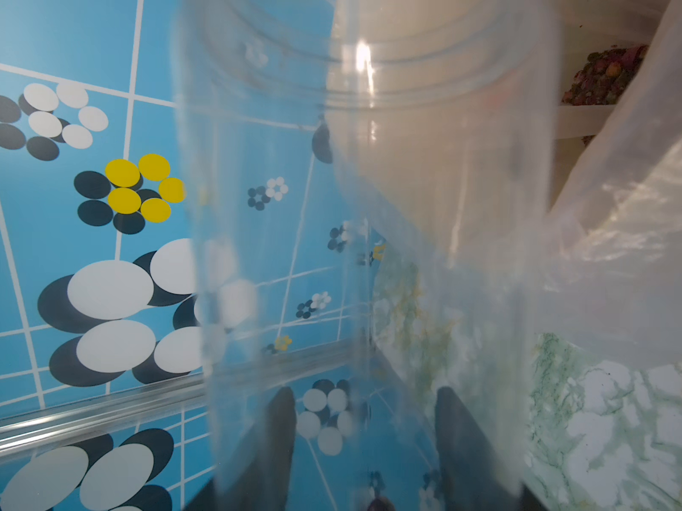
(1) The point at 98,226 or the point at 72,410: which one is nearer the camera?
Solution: Should be the point at 98,226.
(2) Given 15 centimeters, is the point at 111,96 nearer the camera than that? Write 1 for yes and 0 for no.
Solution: 0
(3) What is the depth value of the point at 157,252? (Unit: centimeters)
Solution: It's roughly 45.2 centimeters from the lens.
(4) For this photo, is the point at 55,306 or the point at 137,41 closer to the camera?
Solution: The point at 137,41, I think.
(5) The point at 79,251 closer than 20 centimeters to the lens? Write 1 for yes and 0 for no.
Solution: 0
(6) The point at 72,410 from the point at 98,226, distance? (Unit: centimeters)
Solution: It comes to 28.1 centimeters.
